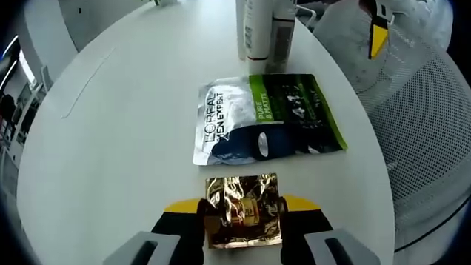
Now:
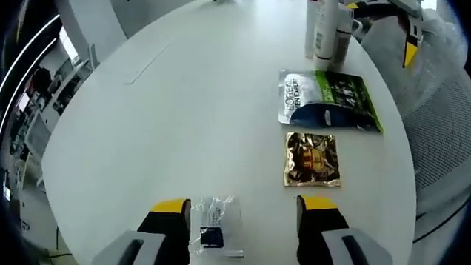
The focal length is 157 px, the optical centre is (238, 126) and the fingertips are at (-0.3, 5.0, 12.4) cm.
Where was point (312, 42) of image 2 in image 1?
[243, 40]
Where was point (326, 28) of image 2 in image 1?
[256, 19]
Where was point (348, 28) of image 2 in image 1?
[290, 15]
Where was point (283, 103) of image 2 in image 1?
[201, 132]
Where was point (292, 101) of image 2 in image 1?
[213, 128]
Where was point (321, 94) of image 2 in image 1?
[254, 110]
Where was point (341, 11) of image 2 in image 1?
out of view
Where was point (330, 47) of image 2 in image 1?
[265, 42]
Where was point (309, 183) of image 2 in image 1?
[242, 244]
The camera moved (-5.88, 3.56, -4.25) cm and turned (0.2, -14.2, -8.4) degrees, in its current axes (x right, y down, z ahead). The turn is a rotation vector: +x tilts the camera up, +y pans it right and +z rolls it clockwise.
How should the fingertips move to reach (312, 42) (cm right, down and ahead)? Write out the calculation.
In image 1: (243, 40)
Lens distortion: too large to triangulate
Estimated depth ≈ 22.8 cm
Right of the camera ≈ 13.2 cm
Down from the camera ≈ -15.0 cm
Offset = (right, down, depth) - fingertips = (13.2, -15.0, 22.8) - (-0.3, 5.0, 12.4) = (13.5, -20.0, 10.4) cm
Between the fingers? no
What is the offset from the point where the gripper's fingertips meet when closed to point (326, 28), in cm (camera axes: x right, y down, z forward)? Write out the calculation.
In image 1: (256, 19)
Lens distortion: too large to triangulate
Estimated depth ≈ 16.4 cm
Right of the camera ≈ 12.5 cm
Down from the camera ≈ -13.9 cm
Offset = (right, down, depth) - fingertips = (12.5, -13.9, 16.4) - (-0.3, 5.0, 12.4) = (12.8, -18.9, 4.0) cm
Between the fingers? no
